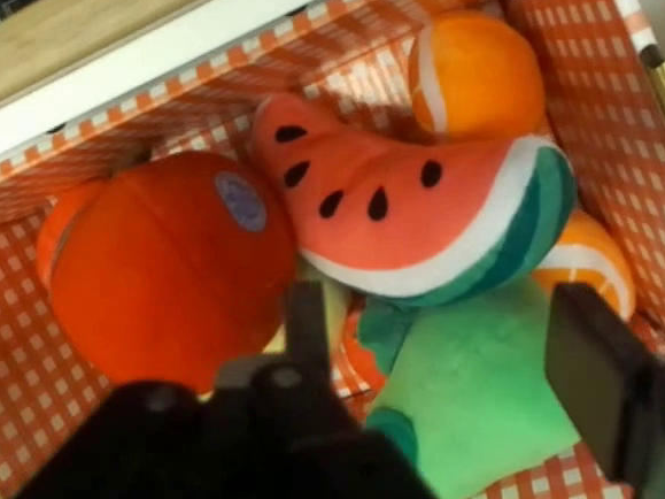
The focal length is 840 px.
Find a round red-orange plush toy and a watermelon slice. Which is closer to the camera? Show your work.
Round red-orange plush toy: at (476, 86), depth ≈ 27.7 cm
Watermelon slice: at (425, 221), depth ≈ 23.5 cm
Comparison: 23.5 < 27.7
Answer: watermelon slice
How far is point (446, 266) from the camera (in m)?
0.23
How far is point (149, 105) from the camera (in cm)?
24.7
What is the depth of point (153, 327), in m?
0.25
